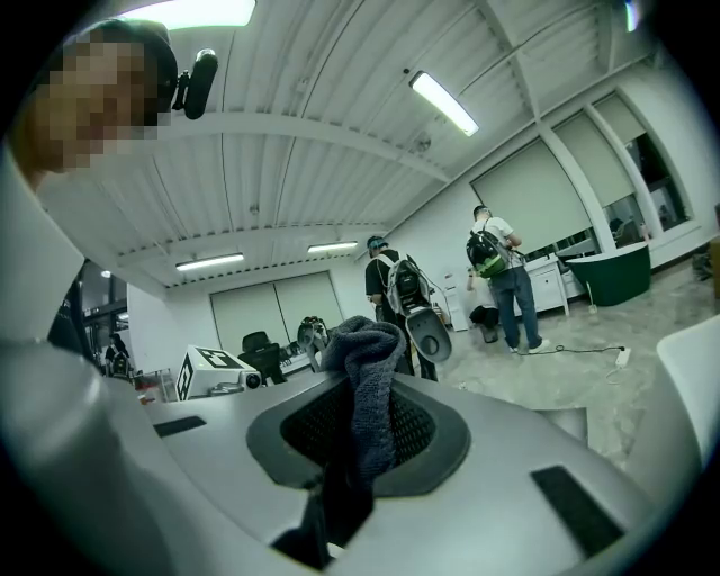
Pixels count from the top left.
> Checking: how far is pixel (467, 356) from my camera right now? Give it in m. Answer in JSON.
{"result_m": 1.930}
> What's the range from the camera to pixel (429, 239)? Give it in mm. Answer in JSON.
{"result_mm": 3477}
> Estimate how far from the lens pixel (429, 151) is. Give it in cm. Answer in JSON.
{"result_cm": 207.6}
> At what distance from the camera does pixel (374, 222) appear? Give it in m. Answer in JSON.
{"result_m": 3.921}
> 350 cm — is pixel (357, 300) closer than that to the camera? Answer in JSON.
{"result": false}
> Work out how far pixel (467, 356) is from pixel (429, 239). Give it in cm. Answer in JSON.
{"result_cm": 248.9}
